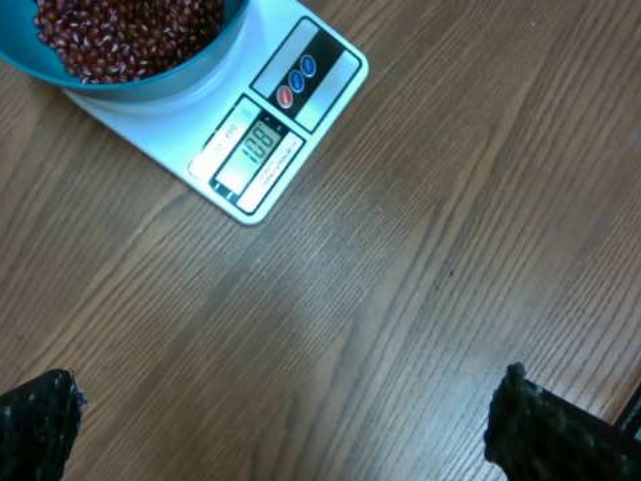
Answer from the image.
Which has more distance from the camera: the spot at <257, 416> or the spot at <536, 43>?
That would be the spot at <536, 43>.
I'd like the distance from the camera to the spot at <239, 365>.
Maybe 30.6 centimetres.
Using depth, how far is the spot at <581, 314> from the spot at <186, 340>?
Somewhere around 29.7 centimetres.
